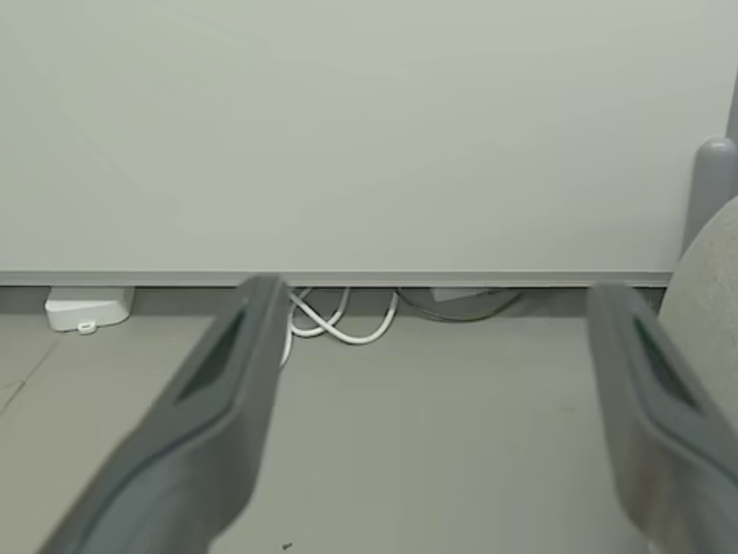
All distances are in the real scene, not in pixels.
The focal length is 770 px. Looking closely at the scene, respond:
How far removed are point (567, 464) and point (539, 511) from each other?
2.36 inches

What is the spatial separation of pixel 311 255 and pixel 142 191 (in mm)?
189

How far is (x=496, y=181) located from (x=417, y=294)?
219 mm

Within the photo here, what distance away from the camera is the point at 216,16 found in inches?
27.76

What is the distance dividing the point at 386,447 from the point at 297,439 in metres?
0.090

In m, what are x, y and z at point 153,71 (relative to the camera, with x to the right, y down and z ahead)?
(-0.206, -0.198, 0.747)

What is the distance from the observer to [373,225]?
2.673 ft

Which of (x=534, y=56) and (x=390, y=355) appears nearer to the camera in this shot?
(x=534, y=56)

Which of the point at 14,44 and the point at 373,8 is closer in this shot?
the point at 373,8

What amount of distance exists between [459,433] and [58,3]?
0.554m

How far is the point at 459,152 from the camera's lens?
748 mm

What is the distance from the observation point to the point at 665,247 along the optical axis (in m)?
0.781

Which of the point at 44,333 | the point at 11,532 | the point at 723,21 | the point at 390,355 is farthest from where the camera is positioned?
the point at 44,333

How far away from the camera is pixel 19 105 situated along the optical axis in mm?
790

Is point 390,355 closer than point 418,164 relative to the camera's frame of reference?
No

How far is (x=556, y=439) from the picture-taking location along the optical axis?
2.398 ft

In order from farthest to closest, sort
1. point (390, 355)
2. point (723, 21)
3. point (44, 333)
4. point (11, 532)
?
point (44, 333), point (390, 355), point (11, 532), point (723, 21)

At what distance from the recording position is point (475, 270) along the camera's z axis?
83.1 centimetres

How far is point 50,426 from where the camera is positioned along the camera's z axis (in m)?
0.822

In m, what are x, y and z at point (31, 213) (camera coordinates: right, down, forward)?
(-0.369, -0.071, 0.870)

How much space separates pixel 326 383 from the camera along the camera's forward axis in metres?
0.832

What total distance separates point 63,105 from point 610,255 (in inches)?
22.83

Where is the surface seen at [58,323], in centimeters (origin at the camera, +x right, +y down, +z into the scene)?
(-37.0, 5.6, 94.8)
